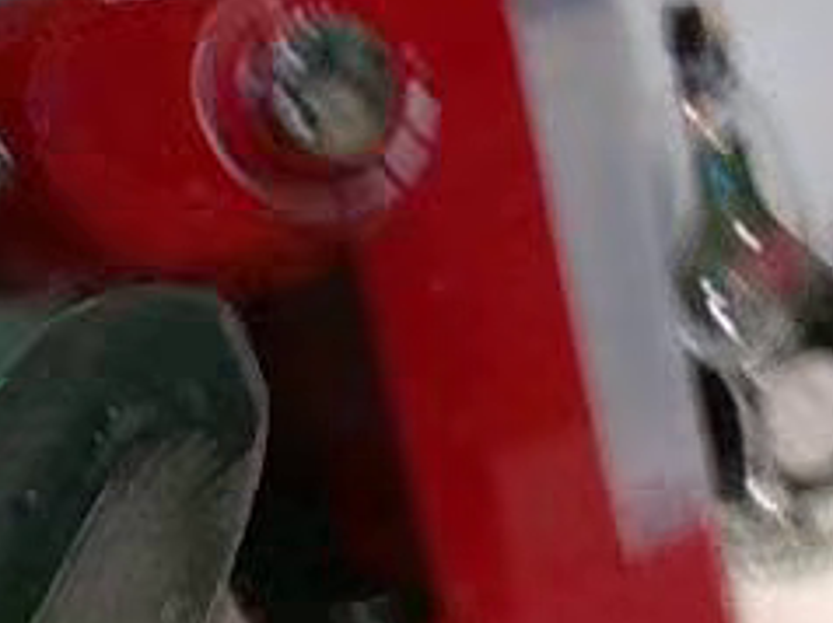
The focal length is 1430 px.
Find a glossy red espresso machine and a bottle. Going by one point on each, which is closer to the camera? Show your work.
Glossy red espresso machine: at (369, 131), depth ~ 43.9 cm
Bottle: at (757, 288), depth ~ 62.3 cm
Depths: 43.9 < 62.3
Closer to the camera: glossy red espresso machine
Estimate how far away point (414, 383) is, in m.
0.455
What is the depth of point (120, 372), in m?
0.079
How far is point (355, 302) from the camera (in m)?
0.459
